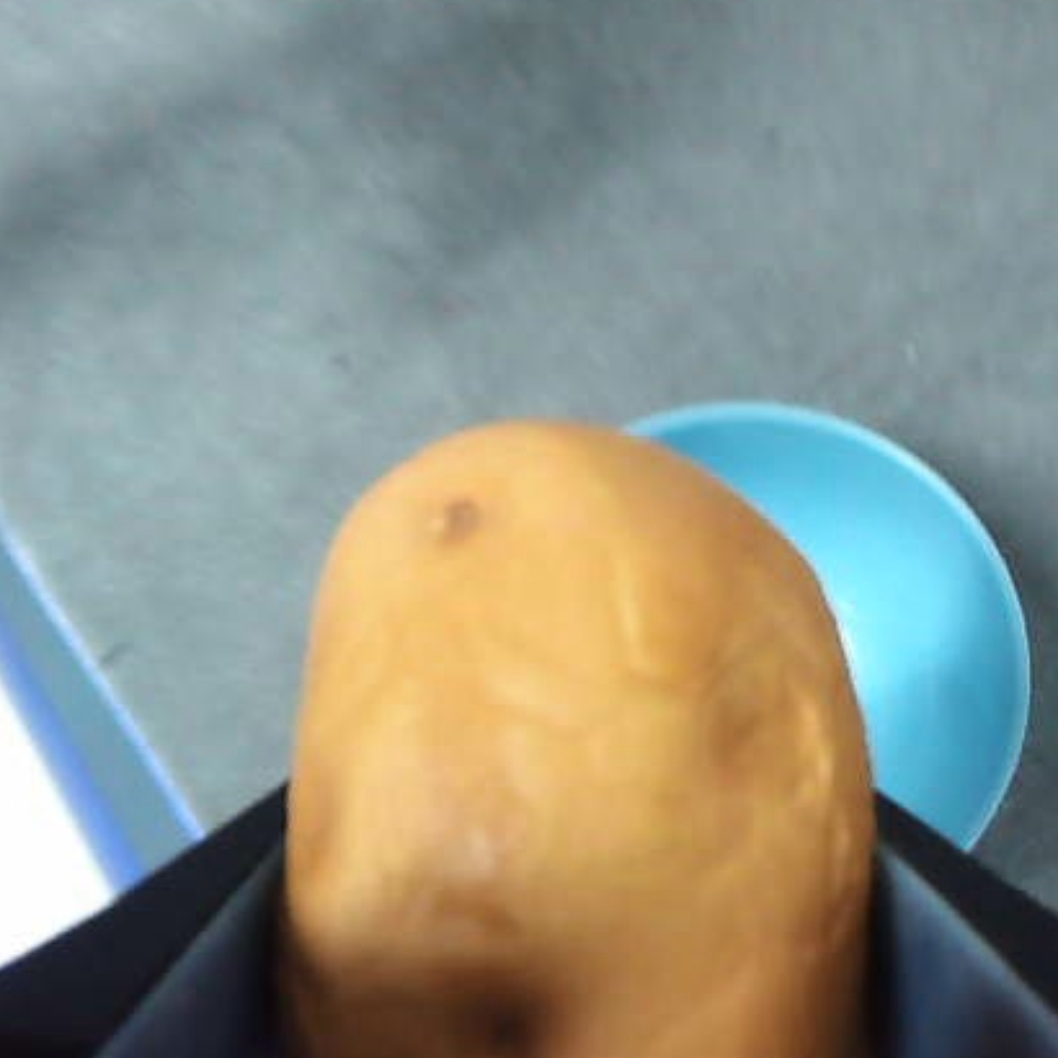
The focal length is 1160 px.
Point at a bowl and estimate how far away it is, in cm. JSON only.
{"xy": [940, 620], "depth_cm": 26.3}
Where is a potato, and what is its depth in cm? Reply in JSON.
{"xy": [584, 814], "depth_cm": 8.7}
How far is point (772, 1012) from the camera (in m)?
0.09
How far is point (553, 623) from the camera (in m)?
0.09
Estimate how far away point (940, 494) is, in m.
0.25
